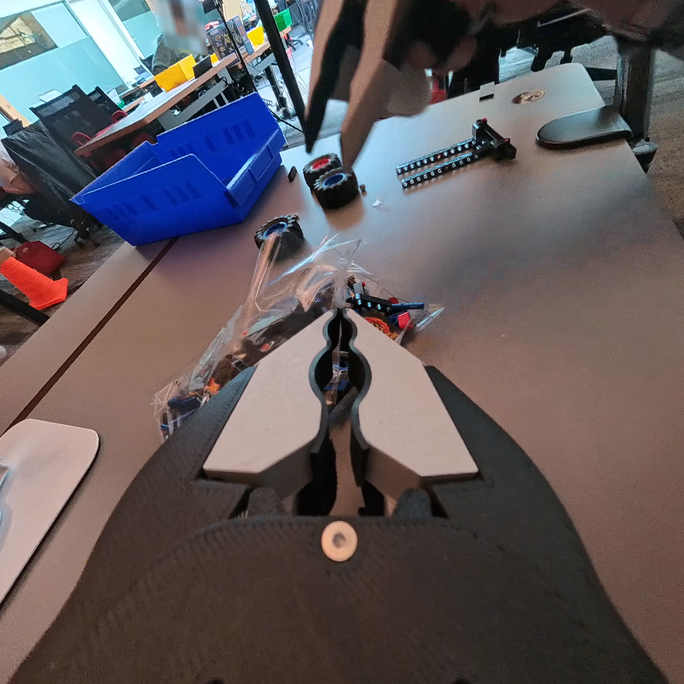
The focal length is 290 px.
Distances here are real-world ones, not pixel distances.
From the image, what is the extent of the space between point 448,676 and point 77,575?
0.270m

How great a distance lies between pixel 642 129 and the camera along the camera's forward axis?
296 mm

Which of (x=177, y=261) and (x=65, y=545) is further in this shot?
(x=177, y=261)

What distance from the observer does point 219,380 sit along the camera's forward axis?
210 millimetres

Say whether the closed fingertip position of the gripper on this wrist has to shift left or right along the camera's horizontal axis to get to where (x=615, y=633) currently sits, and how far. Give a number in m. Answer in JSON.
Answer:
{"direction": "right", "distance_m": 0.040}

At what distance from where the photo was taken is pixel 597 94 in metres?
0.318

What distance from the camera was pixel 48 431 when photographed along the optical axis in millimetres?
287

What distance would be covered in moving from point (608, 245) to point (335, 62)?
0.235m

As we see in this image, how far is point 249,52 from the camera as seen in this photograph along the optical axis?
2400 mm

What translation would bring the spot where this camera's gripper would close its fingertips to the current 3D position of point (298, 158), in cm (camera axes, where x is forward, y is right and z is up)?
(36.8, -7.9, 31.6)

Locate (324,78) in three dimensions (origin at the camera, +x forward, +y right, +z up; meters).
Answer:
(0.211, -0.013, 0.193)

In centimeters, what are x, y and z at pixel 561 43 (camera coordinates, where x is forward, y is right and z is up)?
(133.0, 101.8, 138.2)

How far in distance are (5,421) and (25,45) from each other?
806.3cm

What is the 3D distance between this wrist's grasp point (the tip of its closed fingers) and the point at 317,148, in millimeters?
493

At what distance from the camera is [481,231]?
0.835 ft

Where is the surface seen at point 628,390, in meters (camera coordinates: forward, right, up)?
(0.149, 0.149, -0.026)

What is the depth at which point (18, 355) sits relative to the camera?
1.403ft

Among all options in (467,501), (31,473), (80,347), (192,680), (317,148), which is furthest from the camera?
(317,148)

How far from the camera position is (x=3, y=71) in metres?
4.540

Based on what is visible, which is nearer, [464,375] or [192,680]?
[192,680]

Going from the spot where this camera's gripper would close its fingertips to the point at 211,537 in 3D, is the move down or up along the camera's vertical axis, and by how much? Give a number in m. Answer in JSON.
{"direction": "down", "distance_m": 0.049}

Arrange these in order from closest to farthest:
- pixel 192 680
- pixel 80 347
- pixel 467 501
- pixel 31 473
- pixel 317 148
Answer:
pixel 192 680 < pixel 467 501 < pixel 31 473 < pixel 80 347 < pixel 317 148

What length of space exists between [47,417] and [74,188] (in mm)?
3480

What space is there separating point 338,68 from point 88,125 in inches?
128.84

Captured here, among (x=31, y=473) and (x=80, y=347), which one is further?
(x=80, y=347)

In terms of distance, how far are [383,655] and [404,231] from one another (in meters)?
0.302

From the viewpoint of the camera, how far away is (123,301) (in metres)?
0.417
